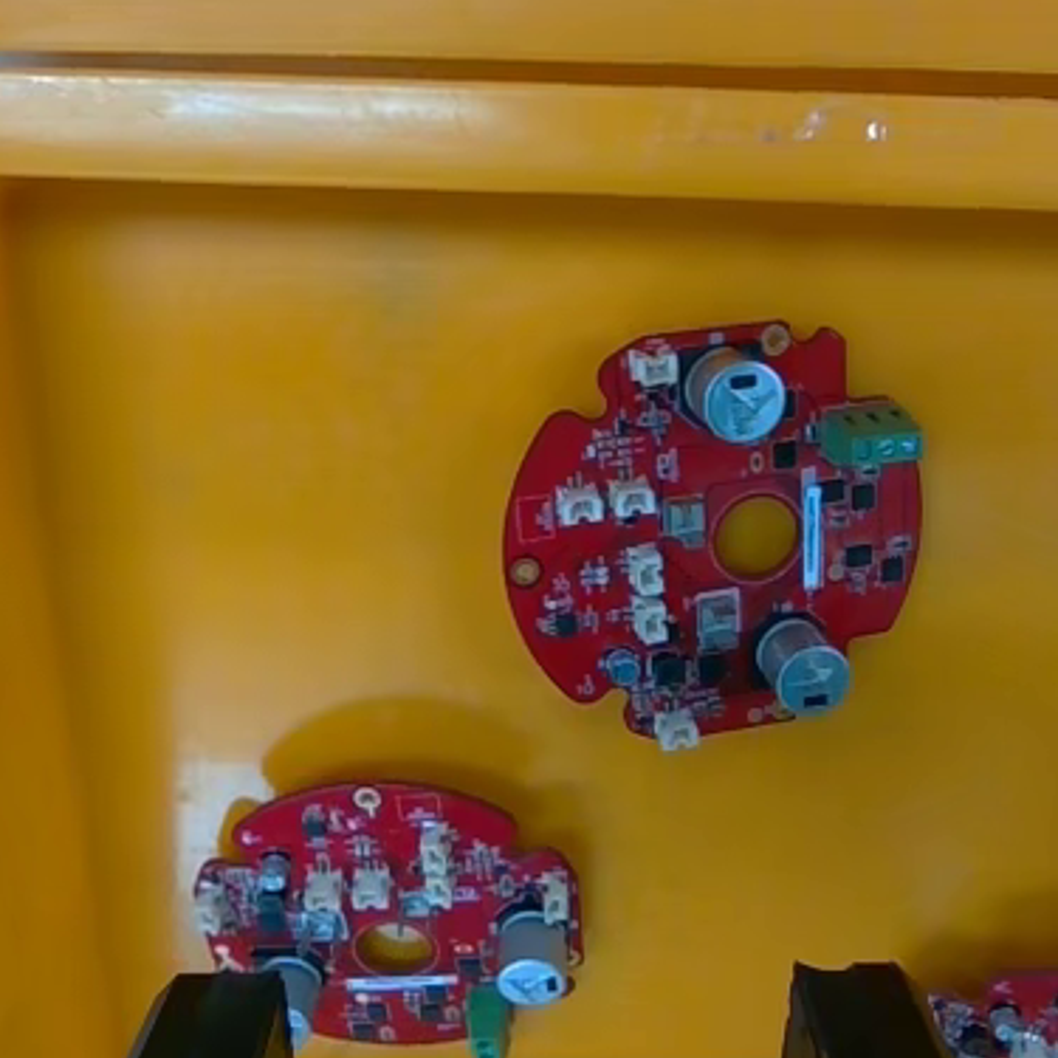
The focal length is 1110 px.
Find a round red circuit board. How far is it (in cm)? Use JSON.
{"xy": [613, 548], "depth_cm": 23.3}
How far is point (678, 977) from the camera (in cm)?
28.4
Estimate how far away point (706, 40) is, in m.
0.154
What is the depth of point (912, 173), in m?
0.159
